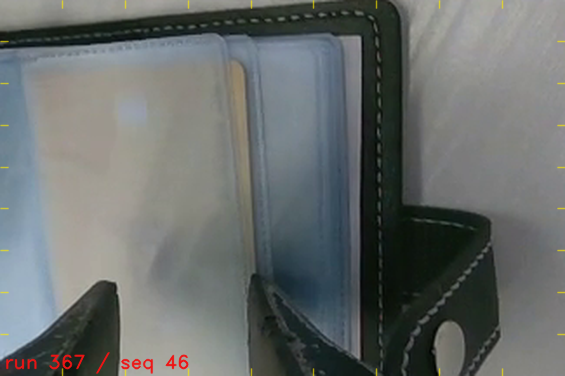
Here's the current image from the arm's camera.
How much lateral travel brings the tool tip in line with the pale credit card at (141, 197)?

Left 10 mm.

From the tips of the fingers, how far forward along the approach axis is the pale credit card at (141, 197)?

21 mm.

